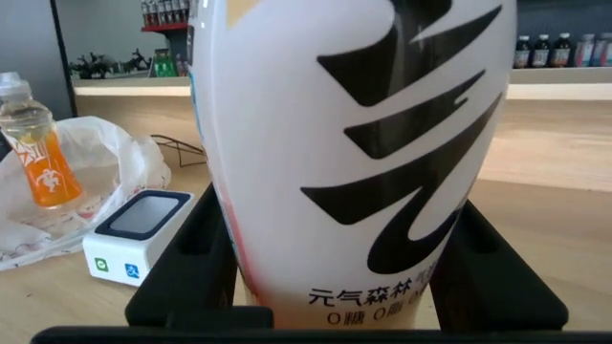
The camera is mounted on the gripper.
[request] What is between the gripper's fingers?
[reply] A white drink bottle with black lettering
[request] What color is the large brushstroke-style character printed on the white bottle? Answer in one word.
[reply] Black
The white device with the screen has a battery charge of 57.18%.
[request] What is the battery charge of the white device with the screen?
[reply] 57.18%
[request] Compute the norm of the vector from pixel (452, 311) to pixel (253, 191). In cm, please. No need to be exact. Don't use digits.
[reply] Six centimetres
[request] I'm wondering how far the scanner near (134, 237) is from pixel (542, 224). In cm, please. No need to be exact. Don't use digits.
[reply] Fifty-one centimetres
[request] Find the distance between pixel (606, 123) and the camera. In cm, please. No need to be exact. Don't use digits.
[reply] Forty-two centimetres
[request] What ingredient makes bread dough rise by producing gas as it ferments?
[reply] Yeast
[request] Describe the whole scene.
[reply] A white bottle with bold dark writing stands up close in front of the camera, between the dark gripper fingers. To the left on a light wooden surface are a small white device with a dark-framed screen and an orange-labelled bottle by a clear plastic bag. Rows of small bottles are visible in the background.
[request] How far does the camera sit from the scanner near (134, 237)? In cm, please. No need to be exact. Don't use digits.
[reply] Thirty-six centimetres
